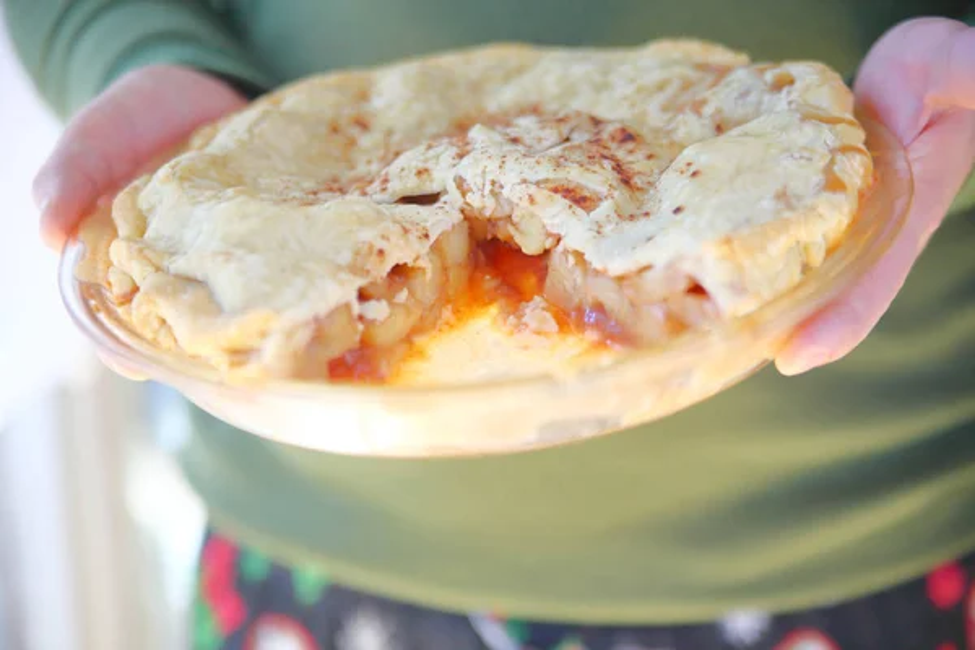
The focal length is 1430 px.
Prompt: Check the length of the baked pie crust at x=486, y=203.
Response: 243mm

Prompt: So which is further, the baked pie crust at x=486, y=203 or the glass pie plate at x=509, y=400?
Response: the baked pie crust

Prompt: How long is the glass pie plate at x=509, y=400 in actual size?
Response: 223mm

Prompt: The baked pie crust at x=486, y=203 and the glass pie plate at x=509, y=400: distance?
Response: 99mm

